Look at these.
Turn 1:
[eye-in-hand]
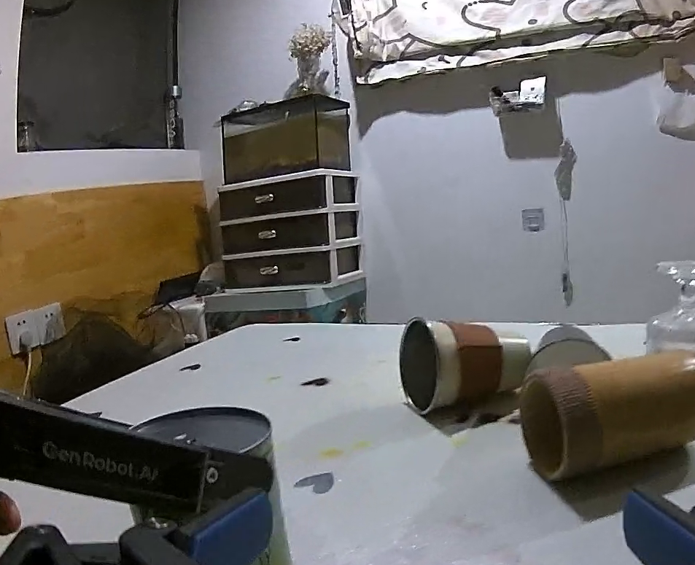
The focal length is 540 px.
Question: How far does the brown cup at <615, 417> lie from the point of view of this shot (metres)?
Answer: 0.28 m.

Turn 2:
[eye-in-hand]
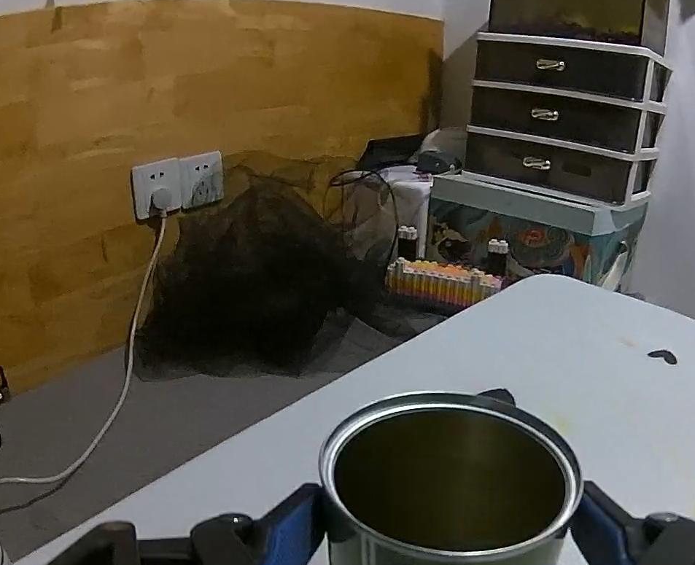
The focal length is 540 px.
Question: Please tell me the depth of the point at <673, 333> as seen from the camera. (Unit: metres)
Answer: 0.41 m.

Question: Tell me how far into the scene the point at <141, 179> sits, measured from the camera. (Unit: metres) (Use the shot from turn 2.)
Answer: 0.80 m.

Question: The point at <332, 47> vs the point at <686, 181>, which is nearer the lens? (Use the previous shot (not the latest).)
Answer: The point at <686, 181>.

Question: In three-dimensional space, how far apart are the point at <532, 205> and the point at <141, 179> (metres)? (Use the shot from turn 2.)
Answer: 0.63 m.

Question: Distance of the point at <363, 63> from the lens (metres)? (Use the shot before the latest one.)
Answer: 1.37 m.

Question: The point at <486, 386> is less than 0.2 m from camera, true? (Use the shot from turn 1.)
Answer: No.

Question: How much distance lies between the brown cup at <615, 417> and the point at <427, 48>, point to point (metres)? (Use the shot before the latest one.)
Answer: 1.21 m.

